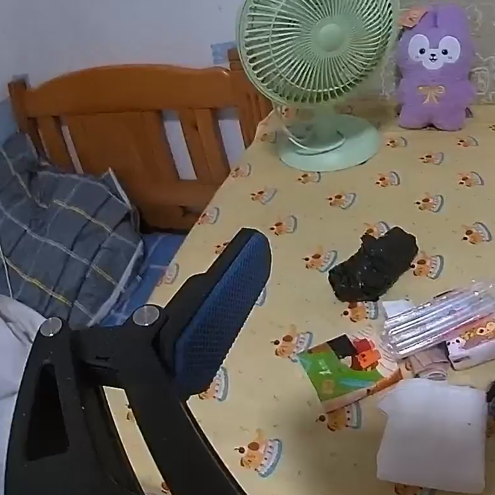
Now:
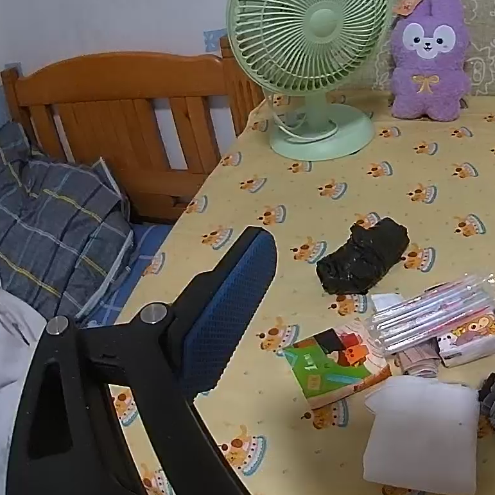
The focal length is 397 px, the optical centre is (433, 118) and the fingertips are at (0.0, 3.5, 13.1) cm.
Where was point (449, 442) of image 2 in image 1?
[458, 442]
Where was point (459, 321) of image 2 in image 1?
[467, 326]
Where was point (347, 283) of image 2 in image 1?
[358, 291]
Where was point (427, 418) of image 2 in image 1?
[437, 419]
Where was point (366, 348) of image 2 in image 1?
[378, 353]
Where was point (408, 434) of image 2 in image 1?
[419, 435]
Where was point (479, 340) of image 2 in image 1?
[487, 344]
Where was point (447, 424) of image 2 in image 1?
[456, 424]
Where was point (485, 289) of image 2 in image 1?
[491, 295]
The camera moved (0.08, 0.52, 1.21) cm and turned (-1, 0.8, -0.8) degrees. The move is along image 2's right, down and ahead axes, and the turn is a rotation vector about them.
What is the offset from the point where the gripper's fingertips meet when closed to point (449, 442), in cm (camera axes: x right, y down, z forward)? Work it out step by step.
Same point in image 1: (458, 442)
Lens distortion: too large to triangulate
Estimated depth: about 19.3 cm
Right of the camera: about 1.0 cm
Down from the camera: about 21.0 cm
Offset = (right, down, depth) - fingertips = (1.0, 21.0, 19.3) - (0.0, 3.5, 13.1) = (1.0, 17.5, 6.2) cm
Between the fingers? no
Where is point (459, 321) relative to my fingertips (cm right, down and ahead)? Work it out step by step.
Same point in image 1: (467, 326)
Lens distortion: too large to triangulate
Estimated depth: about 27.3 cm
Right of the camera: about 2.0 cm
Down from the camera: about 15.4 cm
Offset = (right, down, depth) - fingertips = (2.0, 15.4, 27.3) - (0.0, 3.5, 13.1) = (2.0, 11.9, 14.2) cm
Between the fingers? no
